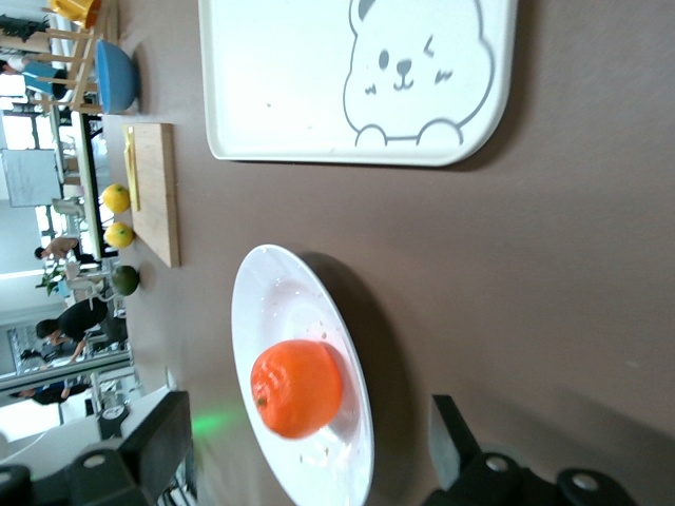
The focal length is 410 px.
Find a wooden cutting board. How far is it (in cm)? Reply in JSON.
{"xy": [153, 211], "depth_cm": 75.7}
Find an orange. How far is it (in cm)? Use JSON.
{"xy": [296, 384], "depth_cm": 29.6}
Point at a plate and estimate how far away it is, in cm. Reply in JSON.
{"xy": [282, 303], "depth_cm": 37.9}
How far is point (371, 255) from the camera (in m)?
0.278
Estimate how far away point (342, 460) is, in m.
0.318
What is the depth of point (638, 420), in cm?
15.8
